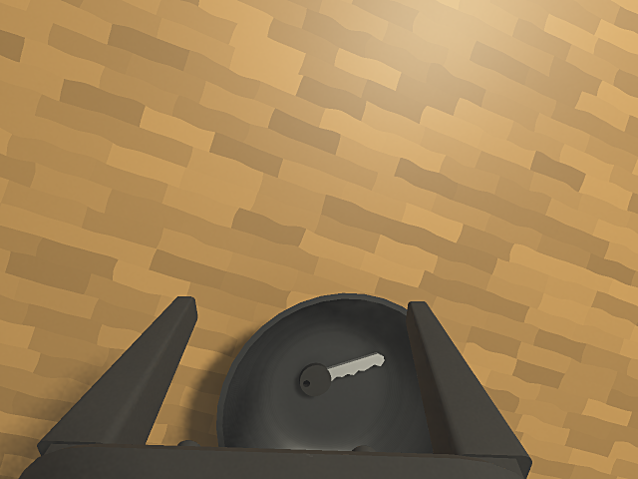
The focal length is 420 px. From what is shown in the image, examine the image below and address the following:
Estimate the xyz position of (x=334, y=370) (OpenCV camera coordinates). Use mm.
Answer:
(9, 76, 242)

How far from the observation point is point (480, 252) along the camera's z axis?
0.858 ft

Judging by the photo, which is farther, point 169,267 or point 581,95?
point 581,95

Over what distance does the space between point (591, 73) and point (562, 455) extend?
9.99 inches

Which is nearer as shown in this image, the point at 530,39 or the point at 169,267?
the point at 169,267

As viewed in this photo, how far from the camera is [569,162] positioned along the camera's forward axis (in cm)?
26.7

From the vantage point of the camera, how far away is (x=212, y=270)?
0.233 metres

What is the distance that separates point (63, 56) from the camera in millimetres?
211

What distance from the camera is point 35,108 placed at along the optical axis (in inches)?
8.29

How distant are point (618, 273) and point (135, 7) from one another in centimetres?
33.5

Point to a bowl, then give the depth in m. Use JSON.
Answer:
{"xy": [349, 402], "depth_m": 0.250}

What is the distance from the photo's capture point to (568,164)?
0.877ft

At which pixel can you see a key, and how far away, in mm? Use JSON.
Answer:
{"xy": [327, 374], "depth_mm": 241}

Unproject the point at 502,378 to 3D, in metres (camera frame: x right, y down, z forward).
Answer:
(0.120, 0.091, 0.272)

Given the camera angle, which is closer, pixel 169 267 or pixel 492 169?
pixel 169 267

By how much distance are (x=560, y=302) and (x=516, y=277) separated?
3.7cm

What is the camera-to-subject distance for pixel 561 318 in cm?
27.6

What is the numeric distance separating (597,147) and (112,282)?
30.6 centimetres

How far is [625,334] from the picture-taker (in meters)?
0.286
